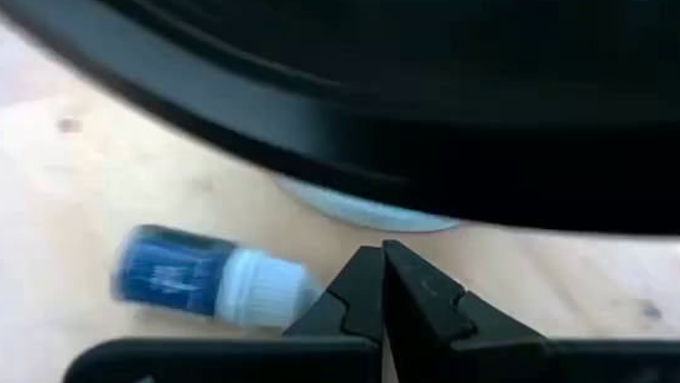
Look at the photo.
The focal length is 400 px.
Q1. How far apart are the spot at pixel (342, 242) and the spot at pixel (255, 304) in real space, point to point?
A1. Straight line: 3.4 cm.

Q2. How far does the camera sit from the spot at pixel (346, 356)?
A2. Estimated at 3.5 cm.

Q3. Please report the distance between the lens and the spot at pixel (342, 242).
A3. About 11.2 cm from the camera.

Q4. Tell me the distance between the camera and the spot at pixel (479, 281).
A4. Maybe 11.1 cm.

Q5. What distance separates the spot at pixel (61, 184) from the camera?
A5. 11.4 cm or so.

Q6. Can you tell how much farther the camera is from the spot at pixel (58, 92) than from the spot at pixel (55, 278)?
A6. About 3.0 cm further away.

